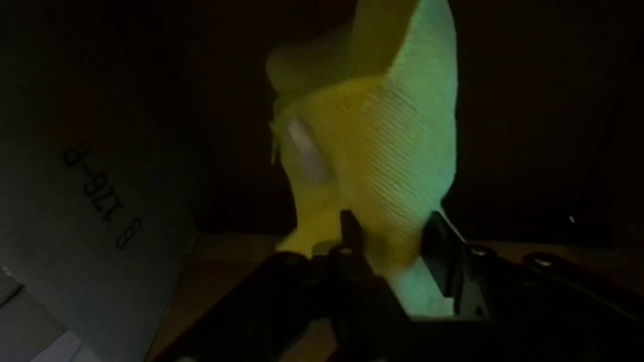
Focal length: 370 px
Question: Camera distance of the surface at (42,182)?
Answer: 262mm

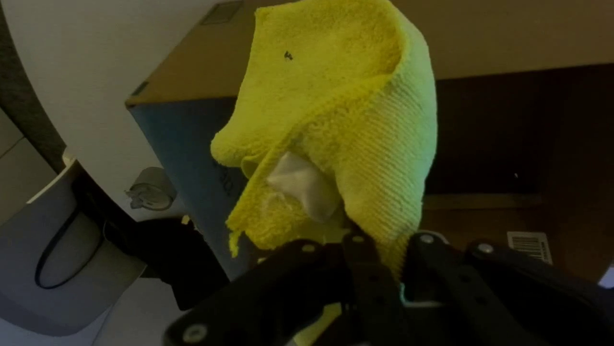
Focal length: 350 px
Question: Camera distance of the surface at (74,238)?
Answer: 1007mm

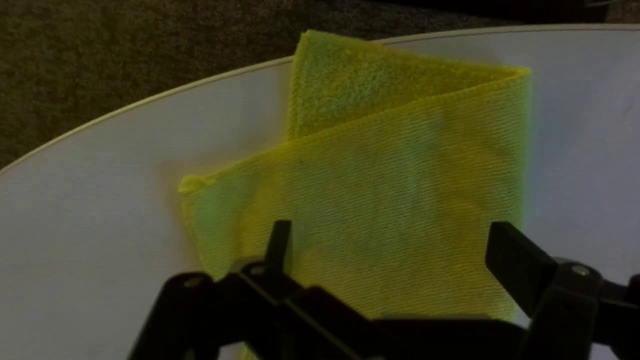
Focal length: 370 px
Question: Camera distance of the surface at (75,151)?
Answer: 225mm

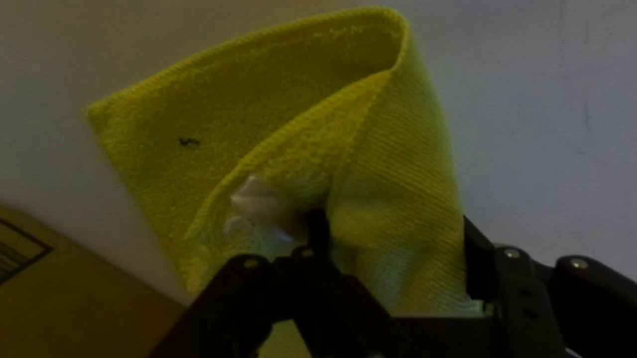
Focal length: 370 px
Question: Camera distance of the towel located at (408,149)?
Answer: 135mm

